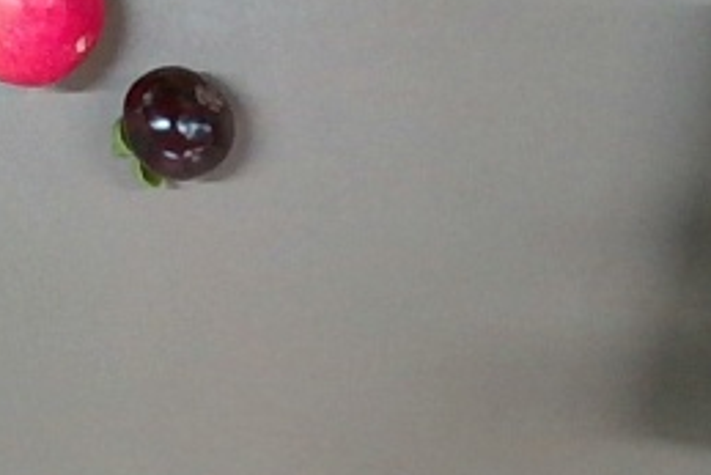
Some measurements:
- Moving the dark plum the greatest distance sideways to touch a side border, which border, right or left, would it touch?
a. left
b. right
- b
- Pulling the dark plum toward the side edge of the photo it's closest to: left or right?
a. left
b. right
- a
